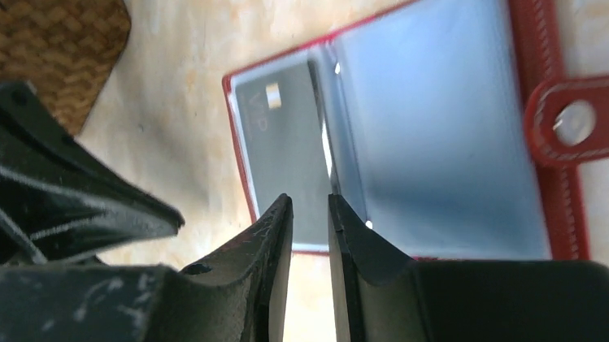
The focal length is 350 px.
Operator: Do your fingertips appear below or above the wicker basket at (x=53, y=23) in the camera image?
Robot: below
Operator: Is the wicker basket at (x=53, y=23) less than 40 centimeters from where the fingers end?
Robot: yes
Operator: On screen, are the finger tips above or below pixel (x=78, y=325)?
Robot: above
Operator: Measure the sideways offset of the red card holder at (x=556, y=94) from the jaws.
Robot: 71 millimeters to the right
